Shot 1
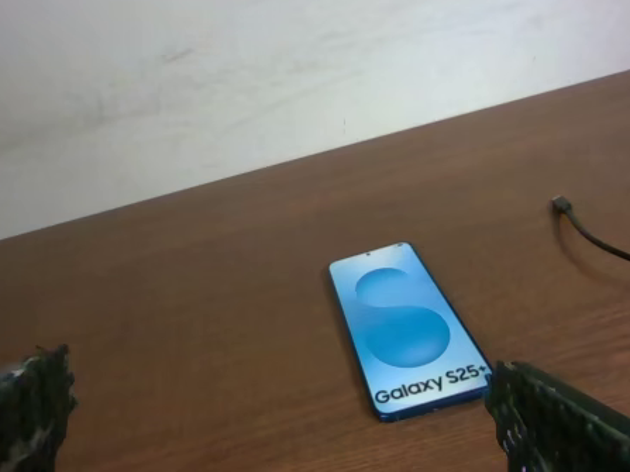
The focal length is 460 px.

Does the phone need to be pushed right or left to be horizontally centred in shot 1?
Left
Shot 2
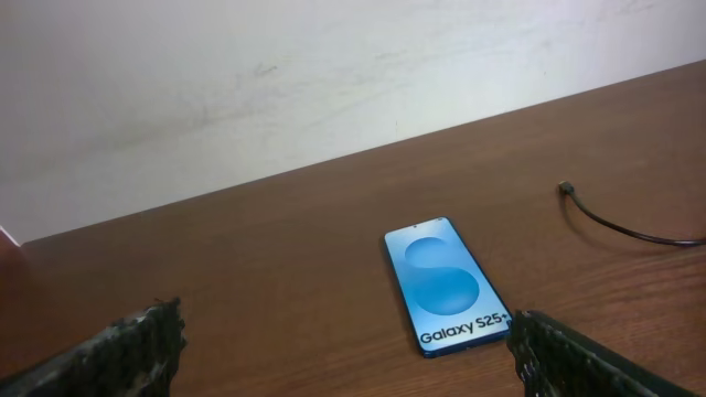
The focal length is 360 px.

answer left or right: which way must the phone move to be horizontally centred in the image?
Left
